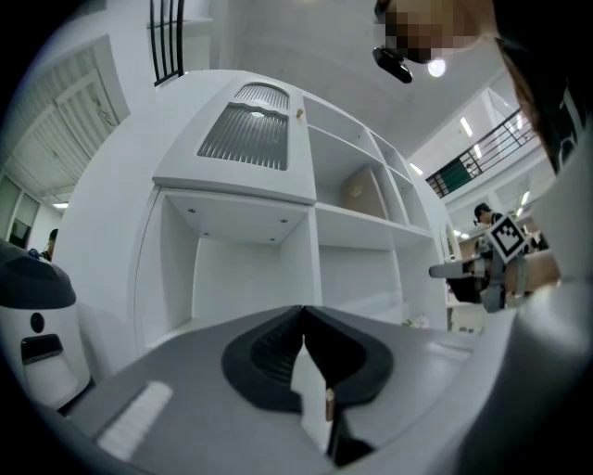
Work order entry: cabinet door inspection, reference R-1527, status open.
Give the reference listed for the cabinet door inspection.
The reference for the cabinet door inspection is R-1527.

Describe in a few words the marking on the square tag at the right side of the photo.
A black-and-white blocky square pattern

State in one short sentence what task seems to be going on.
A gripper seems to be being used near a cabinet, possibly to handle a thin pale item between its jaws.

Judging from the image, how far is the surface at (346, 140) from the spot at (364, 196)? Report lengths in meters.
approx. 0.463 m

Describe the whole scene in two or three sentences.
A wide fisheye view shows a white cabinet with open compartments and a ribbed-panel door, with dark gripper jaws in the foreground. A white machine with a dark top stands at the left, and a person's blurred face is at the top right. The surroundings are a bright indoor space with railings and ceiling lights, and other people are visible in the background.

Depth reading at the spot at (364, 196)? Report lengths in meters.
approx. 0.527 m

